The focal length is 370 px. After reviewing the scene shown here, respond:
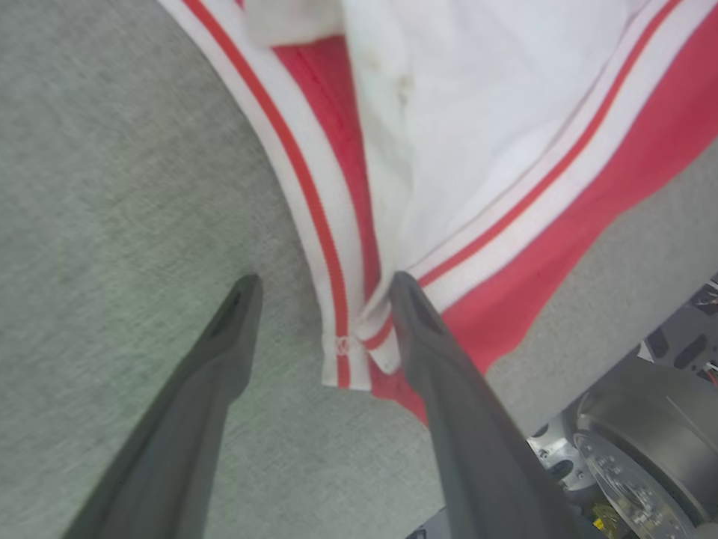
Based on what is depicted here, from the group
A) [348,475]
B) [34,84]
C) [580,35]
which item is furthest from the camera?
[348,475]

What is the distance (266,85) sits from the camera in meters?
0.096

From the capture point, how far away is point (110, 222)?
3.71 inches

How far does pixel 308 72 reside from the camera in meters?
0.098

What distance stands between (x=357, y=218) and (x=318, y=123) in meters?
0.029

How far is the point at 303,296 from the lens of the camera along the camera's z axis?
0.373 ft

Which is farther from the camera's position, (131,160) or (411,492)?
(411,492)

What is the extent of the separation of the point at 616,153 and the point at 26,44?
0.179 metres

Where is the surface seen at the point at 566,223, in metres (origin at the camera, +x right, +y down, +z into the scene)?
(0.072, -0.016, 0.129)

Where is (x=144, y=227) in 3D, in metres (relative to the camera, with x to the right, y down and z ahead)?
(-0.059, -0.012, 0.097)

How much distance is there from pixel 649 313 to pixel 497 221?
0.318 ft

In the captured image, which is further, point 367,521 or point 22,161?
point 367,521

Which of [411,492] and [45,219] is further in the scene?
[411,492]

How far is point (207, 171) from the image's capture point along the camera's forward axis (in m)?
0.098

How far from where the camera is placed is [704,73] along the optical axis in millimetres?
128

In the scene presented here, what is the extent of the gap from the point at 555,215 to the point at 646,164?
0.043 metres

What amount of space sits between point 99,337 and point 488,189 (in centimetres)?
12.5

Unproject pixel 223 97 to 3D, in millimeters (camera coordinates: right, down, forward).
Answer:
(-37, -47, 95)

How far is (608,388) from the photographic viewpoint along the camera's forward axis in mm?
363

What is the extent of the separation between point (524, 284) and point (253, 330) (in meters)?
0.095

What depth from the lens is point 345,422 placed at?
13.0cm

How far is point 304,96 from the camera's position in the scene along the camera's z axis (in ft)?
0.324

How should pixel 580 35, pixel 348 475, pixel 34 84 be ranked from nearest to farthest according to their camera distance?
1. pixel 34 84
2. pixel 580 35
3. pixel 348 475
